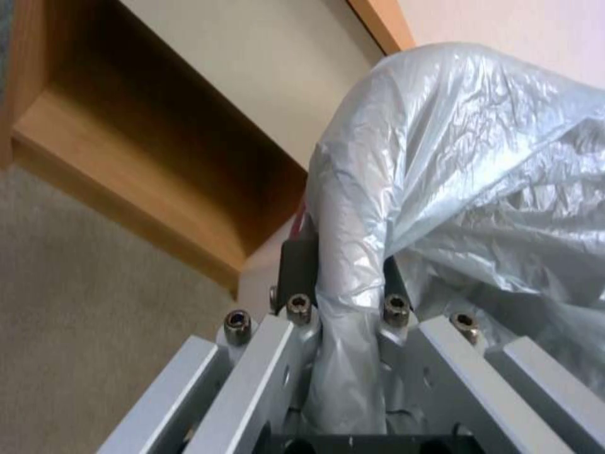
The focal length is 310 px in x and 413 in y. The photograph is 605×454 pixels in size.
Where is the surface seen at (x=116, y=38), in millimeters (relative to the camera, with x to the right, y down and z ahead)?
(-337, -255, 548)

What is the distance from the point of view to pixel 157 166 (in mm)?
503

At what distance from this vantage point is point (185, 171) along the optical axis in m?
0.539

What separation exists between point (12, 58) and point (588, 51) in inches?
41.01

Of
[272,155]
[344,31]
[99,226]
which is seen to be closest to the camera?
[344,31]

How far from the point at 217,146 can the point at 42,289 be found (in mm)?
335

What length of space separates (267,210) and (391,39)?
1.238 ft

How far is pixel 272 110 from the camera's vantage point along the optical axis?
1.177 feet

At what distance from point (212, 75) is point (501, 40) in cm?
66.8

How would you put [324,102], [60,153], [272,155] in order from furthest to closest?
[272,155]
[60,153]
[324,102]

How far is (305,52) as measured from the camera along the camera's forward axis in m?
0.316

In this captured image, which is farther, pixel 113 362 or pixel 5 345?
pixel 113 362

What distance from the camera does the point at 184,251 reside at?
1.743ft

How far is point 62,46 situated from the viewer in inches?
16.38

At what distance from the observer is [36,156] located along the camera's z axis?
1.343ft

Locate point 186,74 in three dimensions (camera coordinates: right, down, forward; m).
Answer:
(-0.245, -0.238, 0.638)

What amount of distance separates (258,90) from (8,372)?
37.4cm

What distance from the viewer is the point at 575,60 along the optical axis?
0.710m

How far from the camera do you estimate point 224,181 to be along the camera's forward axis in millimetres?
597

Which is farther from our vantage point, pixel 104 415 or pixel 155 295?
pixel 155 295

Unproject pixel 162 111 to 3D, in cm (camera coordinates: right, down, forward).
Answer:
(-25.6, -15.7, 55.3)

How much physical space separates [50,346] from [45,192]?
6.64 inches

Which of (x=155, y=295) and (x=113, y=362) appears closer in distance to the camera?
(x=113, y=362)
